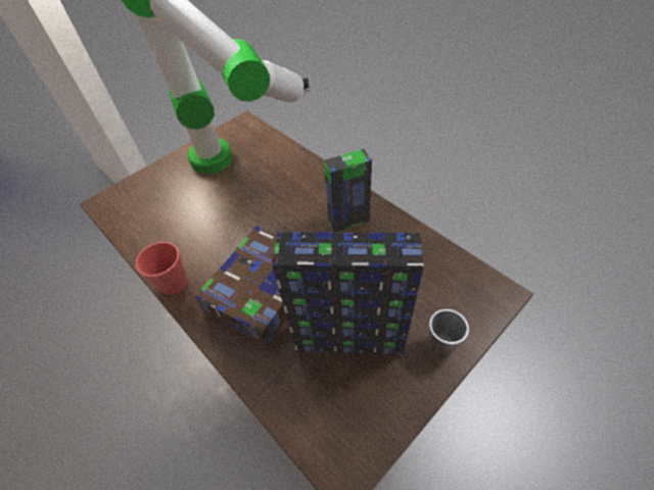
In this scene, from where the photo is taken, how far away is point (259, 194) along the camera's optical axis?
102.8 cm

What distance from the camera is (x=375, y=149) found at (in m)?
2.121

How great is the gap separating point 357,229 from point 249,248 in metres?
0.252

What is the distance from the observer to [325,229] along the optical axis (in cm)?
94.6

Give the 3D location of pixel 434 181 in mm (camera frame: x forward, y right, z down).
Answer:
(1954, 516, -306)

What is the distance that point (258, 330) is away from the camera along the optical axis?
28.74 inches

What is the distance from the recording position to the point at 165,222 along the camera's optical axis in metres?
0.988

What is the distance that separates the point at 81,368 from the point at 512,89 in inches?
100.71

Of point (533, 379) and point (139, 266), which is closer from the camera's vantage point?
point (139, 266)

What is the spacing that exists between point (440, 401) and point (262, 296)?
0.368 metres

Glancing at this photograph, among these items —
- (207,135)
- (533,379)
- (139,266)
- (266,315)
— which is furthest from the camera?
(533,379)

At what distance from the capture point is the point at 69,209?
1.969m

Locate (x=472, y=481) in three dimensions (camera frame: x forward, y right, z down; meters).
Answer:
(1.187, 0.423, 0.687)

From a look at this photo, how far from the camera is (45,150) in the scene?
7.440ft

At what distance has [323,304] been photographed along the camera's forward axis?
62.0 centimetres

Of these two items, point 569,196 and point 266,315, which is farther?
point 569,196

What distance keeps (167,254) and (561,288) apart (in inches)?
56.17
